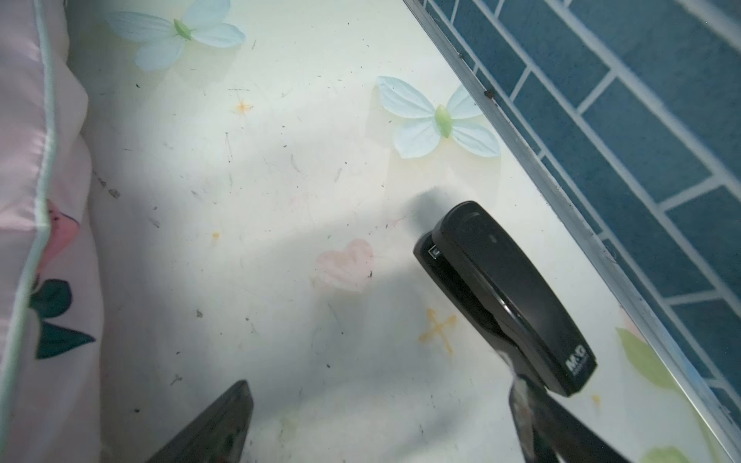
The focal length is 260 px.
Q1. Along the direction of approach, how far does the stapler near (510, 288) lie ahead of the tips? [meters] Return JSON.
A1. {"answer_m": 0.043}

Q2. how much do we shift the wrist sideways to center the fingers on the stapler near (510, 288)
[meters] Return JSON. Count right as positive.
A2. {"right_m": 0.068}

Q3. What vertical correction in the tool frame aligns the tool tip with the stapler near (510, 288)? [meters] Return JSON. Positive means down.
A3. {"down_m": -0.009}

